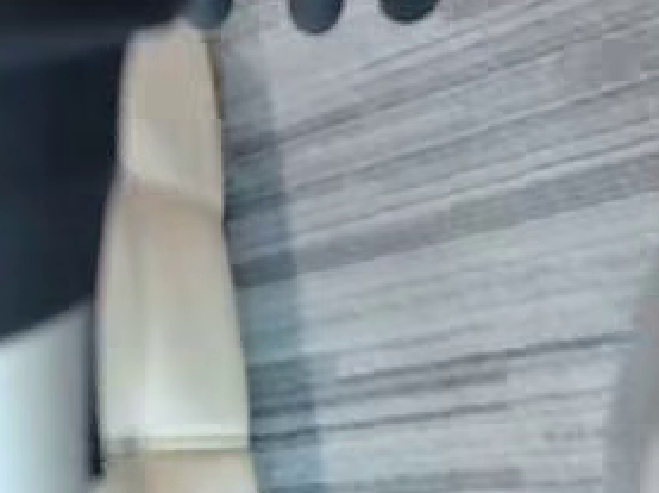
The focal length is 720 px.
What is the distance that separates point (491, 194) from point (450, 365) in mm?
143

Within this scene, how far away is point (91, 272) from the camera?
0.07 metres

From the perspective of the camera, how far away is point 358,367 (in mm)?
629

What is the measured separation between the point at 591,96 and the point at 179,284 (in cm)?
35.8

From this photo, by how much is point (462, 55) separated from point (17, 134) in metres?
0.63

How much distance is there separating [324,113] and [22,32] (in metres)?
0.65

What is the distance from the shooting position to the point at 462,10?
2.144 ft

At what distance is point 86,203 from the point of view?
59 millimetres

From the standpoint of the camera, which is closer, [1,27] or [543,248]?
[1,27]

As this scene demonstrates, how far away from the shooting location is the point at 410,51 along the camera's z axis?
66.3 cm

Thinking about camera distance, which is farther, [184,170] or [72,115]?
[184,170]

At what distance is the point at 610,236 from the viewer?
582 mm

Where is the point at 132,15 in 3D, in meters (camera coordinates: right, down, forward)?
(-0.015, -0.017, 0.050)

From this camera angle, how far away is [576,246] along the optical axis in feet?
1.93

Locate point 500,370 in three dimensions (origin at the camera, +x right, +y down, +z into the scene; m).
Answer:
(0.128, 0.094, 0.592)

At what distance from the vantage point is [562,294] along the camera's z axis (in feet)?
1.92

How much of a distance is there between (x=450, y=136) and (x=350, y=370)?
0.22 meters

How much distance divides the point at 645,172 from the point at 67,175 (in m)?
0.59

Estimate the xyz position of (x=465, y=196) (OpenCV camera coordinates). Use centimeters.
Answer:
(11.1, -4.3, 62.4)

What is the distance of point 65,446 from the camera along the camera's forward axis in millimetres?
81

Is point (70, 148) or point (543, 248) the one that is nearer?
point (70, 148)
